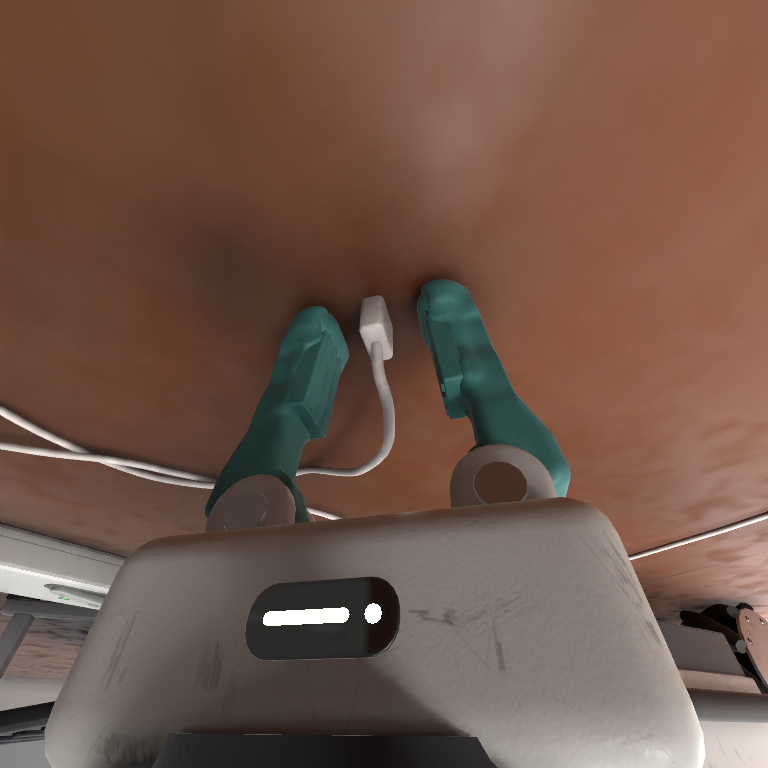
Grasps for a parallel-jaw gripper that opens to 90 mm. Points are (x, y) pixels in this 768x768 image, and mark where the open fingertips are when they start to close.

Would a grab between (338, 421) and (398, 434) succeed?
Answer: Yes

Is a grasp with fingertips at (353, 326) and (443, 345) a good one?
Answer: No

